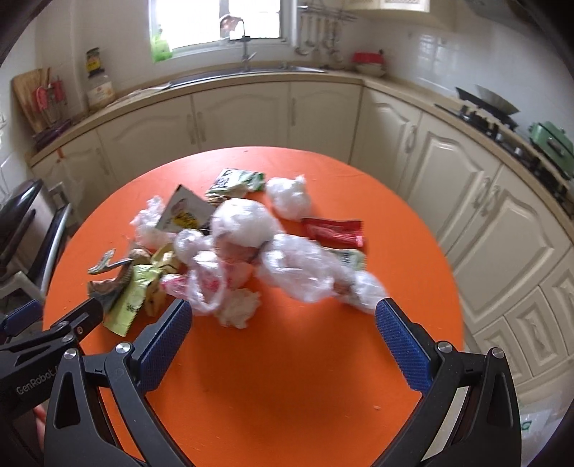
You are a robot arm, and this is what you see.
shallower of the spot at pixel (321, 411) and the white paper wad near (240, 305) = the spot at pixel (321, 411)
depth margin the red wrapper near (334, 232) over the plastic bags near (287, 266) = 3.7 in
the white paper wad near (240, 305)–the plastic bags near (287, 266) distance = 2.6 in
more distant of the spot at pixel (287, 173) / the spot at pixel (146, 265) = the spot at pixel (287, 173)
